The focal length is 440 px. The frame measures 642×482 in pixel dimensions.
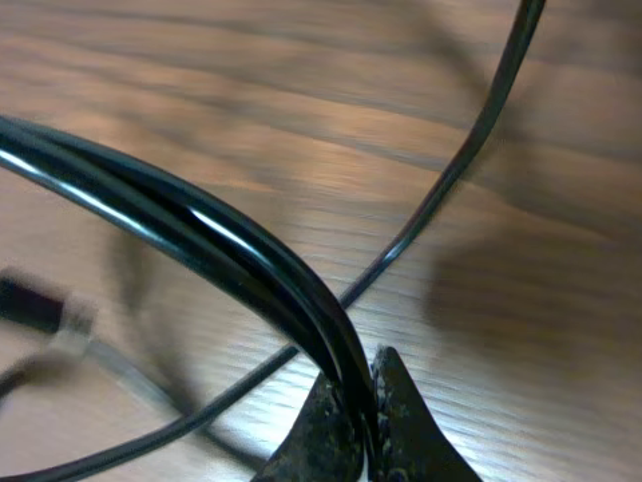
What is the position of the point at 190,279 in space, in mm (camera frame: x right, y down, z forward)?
(-47, 14, 162)

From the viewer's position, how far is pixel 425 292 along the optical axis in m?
0.133

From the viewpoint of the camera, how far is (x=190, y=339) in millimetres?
160

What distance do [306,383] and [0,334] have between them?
140mm

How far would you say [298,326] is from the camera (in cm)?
7.6

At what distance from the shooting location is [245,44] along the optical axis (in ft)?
0.534

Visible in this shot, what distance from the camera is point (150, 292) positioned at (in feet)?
0.550

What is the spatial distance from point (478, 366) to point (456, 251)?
1.37 inches

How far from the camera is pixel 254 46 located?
0.161m

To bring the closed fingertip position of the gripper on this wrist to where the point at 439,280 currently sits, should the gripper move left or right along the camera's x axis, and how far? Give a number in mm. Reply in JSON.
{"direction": "right", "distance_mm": 30}

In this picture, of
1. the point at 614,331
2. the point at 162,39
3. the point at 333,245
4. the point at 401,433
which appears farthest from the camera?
the point at 162,39

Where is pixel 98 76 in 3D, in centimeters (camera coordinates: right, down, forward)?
(-9.2, -6.8, 18.6)

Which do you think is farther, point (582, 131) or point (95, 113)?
point (95, 113)

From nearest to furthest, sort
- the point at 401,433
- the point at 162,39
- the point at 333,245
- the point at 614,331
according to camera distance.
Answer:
the point at 401,433, the point at 614,331, the point at 333,245, the point at 162,39

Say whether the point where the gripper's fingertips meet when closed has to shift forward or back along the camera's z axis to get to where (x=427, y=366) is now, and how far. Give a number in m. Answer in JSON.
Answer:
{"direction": "forward", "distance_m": 0.036}

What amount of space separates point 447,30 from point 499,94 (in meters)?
0.028

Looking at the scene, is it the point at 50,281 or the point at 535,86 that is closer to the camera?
the point at 535,86

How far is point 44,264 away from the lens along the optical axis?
0.187 m

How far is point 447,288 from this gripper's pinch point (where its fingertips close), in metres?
0.052

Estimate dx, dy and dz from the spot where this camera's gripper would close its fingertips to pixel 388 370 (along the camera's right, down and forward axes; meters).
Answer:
(0.006, -0.011, -0.015)

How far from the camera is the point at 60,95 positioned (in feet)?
0.632

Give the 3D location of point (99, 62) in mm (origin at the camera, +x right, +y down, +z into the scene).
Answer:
(-92, -75, 186)

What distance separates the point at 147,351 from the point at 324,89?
11.5cm

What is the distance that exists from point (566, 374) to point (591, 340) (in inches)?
0.46

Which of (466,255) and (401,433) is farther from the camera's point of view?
(466,255)

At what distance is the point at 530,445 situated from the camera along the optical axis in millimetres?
119
